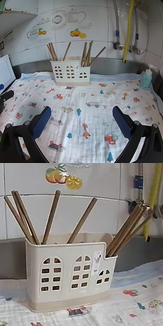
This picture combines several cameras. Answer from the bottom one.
What distance is the cream utensil caddy near (x=70, y=275) from the camera at, in cm? Format: JSON
Answer: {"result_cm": 36.7}
What distance is the spot at pixel (x=43, y=191) from the camera at, in cm? Format: JSON
Answer: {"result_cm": 46.2}
What distance is the spot at pixel (x=133, y=171) from the camera at, in cm? Format: JSON
Answer: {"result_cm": 57.5}
What distance is the spot at pixel (x=129, y=325) from the camera at, in cm? Format: JSON
Answer: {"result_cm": 36.2}
